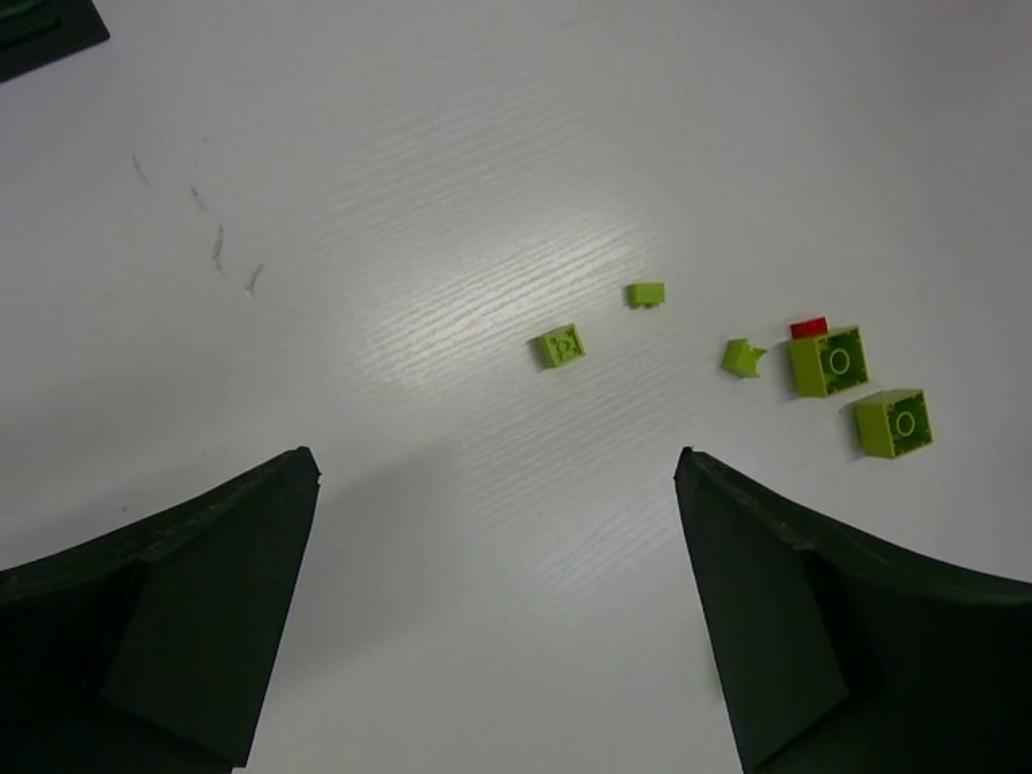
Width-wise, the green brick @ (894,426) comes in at 38 millimetres.
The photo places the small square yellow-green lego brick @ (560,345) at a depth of 289 millimetres.
